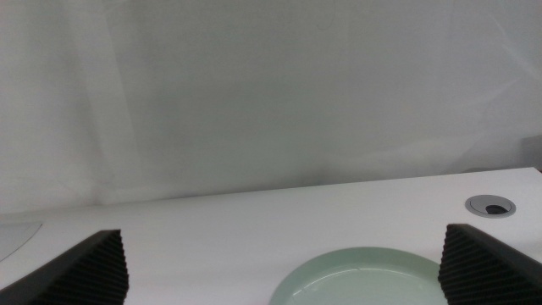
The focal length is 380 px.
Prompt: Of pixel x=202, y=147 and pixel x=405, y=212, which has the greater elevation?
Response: pixel x=202, y=147

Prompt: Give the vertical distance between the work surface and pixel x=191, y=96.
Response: around 0.168 m

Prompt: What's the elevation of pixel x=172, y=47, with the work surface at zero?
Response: around 0.242 m

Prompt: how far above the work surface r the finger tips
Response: around 0.199 m

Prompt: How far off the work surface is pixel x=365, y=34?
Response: around 0.224 m

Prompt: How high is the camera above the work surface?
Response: around 0.270 m

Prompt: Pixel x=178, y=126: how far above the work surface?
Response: around 0.125 m

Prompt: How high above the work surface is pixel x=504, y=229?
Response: around 0.000 m

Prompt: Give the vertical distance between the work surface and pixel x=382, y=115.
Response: around 0.100 m

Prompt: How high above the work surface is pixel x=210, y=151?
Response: around 0.076 m

